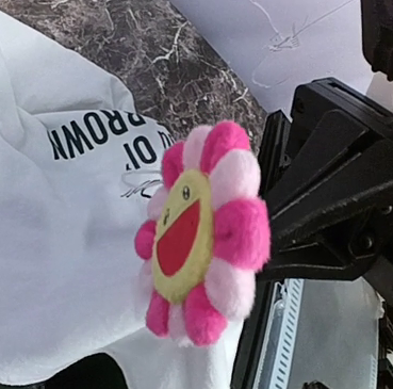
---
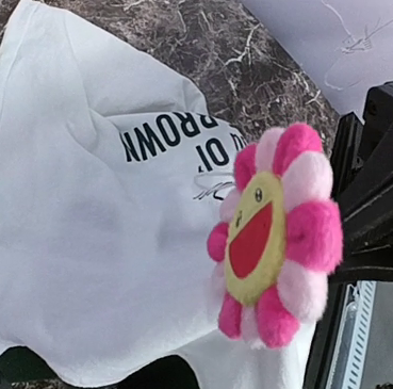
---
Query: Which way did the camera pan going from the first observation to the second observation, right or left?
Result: left
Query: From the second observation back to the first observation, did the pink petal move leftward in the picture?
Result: yes
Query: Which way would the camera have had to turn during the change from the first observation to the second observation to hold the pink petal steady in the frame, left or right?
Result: right
